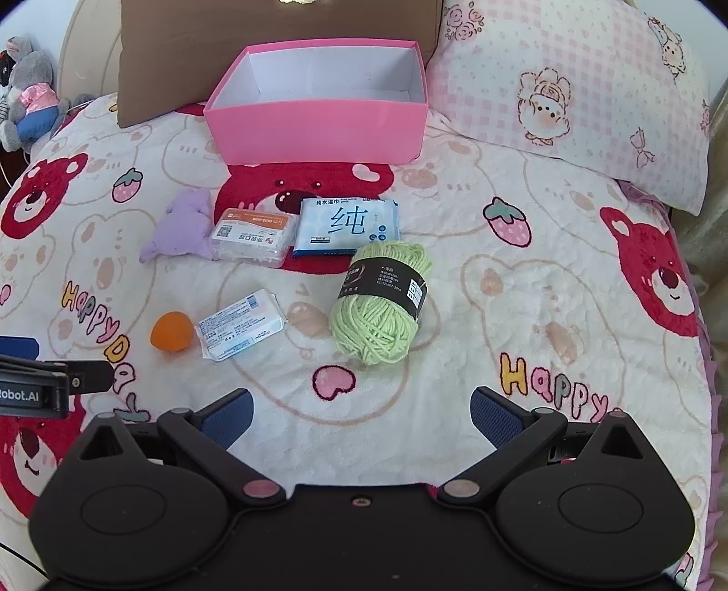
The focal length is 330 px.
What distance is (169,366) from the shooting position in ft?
1.014

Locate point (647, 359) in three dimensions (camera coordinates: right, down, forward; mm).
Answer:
(373, 57, 319)

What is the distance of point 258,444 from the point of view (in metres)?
0.283

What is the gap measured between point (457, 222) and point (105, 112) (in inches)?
32.22

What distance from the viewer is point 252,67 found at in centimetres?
45.1

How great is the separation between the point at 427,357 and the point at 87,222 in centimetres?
54.9

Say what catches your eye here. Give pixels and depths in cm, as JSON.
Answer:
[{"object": "pink box", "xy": [318, 122], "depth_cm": 37.3}, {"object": "brown cushion", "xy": [273, 35], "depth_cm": 40.4}, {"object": "bed", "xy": [523, 292], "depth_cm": 36.0}]

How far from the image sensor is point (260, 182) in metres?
0.428

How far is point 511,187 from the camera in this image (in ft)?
1.408

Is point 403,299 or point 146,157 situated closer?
point 403,299

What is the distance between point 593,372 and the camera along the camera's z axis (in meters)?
0.317

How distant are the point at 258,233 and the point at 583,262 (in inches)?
16.25

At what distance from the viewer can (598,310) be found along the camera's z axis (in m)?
0.350

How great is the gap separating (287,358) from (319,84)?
48.8 cm

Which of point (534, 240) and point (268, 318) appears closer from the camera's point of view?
point (268, 318)

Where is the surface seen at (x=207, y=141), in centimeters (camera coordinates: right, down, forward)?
(-25.4, -29.1, 46.9)

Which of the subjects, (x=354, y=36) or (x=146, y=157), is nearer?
(x=354, y=36)

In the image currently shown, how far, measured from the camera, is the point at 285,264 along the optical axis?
374mm
